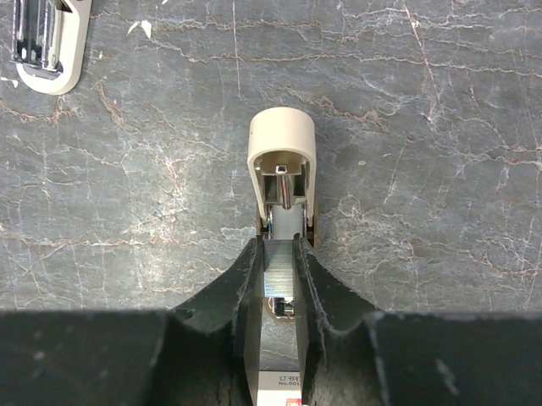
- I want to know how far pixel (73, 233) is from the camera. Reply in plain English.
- From the viewpoint of this photo, pixel (73, 233) is 0.192 m away.
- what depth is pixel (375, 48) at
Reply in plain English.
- From the lens, pixel (375, 48) is about 0.170 m away.
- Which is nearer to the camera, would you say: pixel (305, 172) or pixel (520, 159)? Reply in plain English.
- Between pixel (305, 172) and pixel (520, 159), the one that comes first in depth is pixel (305, 172).
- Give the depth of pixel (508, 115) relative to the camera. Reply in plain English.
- The camera is separated from pixel (508, 115) by 0.169 m.
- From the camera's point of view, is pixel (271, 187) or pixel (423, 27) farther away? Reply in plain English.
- Ranking pixel (423, 27) and pixel (271, 187) by depth, the farther comes out as pixel (423, 27).
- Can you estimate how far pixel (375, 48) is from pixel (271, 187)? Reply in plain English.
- The estimated distance from pixel (375, 48) to pixel (271, 187) is 0.088 m.
